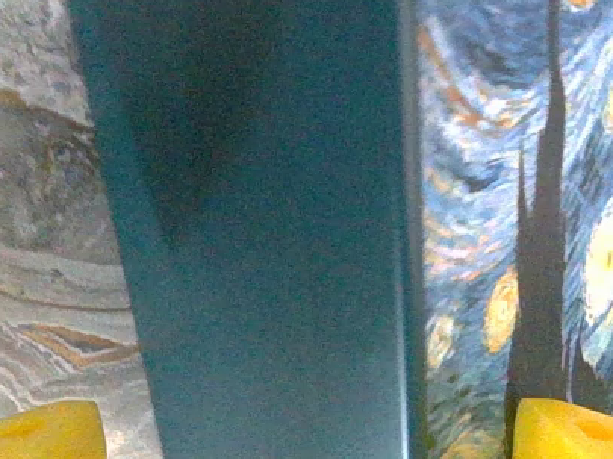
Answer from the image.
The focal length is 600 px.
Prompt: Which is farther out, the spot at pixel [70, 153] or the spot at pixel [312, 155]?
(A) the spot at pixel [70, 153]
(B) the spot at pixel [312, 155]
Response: A

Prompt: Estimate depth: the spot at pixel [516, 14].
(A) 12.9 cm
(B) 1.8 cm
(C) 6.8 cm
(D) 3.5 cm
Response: C

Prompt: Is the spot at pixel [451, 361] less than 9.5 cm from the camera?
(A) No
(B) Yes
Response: B

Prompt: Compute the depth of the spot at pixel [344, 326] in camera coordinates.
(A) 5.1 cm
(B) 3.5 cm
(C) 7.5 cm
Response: C

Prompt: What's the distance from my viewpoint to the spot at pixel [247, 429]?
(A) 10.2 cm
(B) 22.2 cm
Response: A

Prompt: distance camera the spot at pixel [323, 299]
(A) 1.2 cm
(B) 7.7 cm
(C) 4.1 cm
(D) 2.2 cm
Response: B

